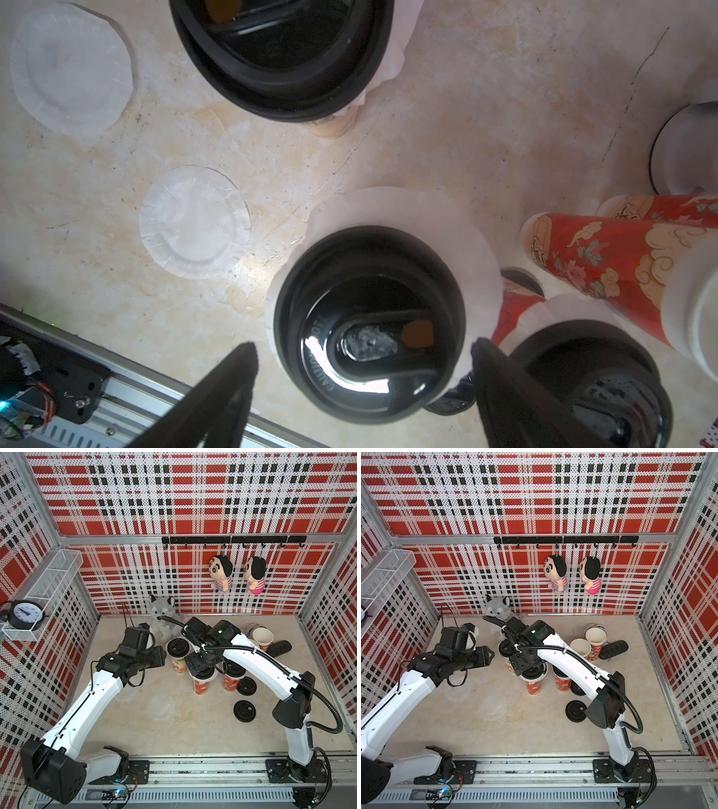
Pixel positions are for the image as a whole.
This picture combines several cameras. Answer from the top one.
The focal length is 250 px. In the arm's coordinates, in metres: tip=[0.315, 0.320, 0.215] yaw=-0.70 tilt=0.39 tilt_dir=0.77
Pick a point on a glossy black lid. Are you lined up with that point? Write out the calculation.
Glossy black lid: pixel (369, 321)
Spot straight below the gripper: (361, 345)
Offset right in the picture ≈ 0.003 m
Offset up in the picture ≈ 0.010 m
Picture right, in the arm's axes = (cos(yaw), sin(yaw)) = (cos(-0.70), sin(-0.70)) = (0.765, -0.644)
Picture up, in the arm's axes = (-sin(yaw), cos(yaw)) = (0.644, 0.765)
Move = offset right · picture right + offset up · picture up = 0.003 · (0.765, -0.644) + 0.010 · (0.644, 0.765) = (0.009, 0.006) m
Target = tip + move = (0.315, 0.320) + (0.009, 0.006) = (0.324, 0.326) m
Length of the move = √(0.009² + 0.006²) = 0.011 m
Lined up (within 0.02 m)? 0.011 < 0.02, so yes
